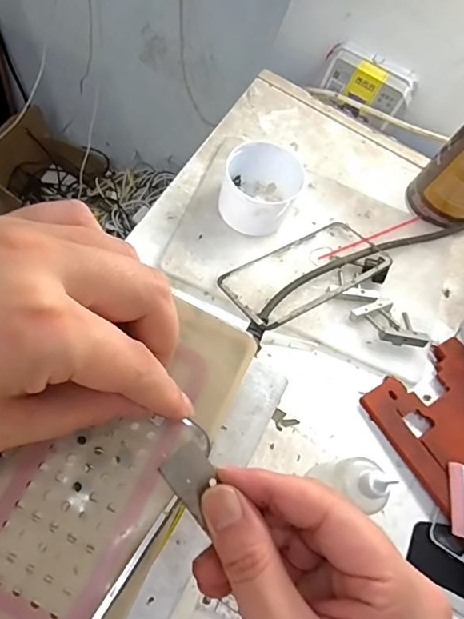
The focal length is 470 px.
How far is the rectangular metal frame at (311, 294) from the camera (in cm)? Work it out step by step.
Opposite edges: (247, 318), (388, 252)
Real span: about 13.1 cm
Span in pixels = sqrt((388 - 247)^2 + (318 - 252)^2) = 156 px
Depth = focal length * real span / span in pixels = 470 * 13.1 / 156 = 39.5 cm
